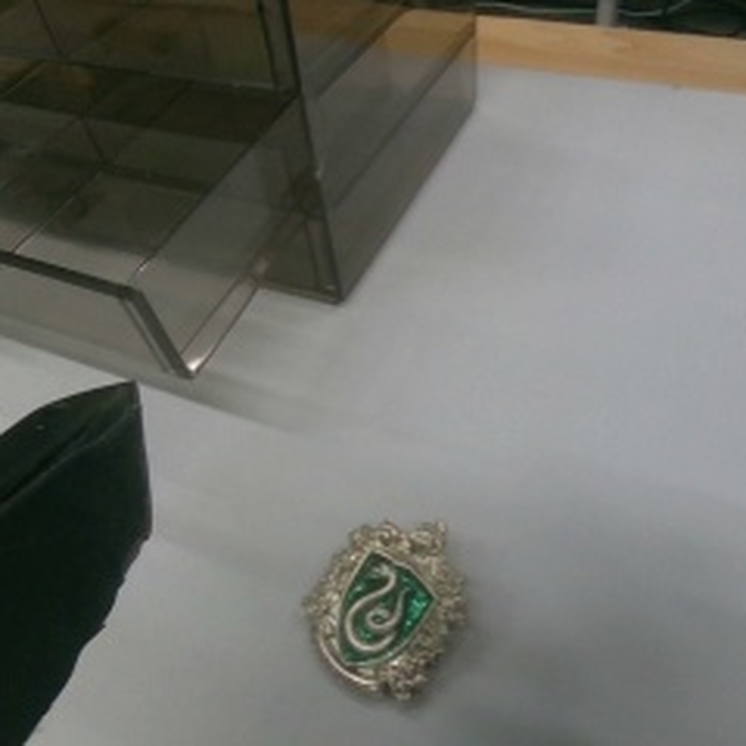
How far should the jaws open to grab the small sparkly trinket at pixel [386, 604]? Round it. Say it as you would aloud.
Three centimetres.
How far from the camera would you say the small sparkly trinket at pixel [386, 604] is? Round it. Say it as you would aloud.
Fifteen centimetres.
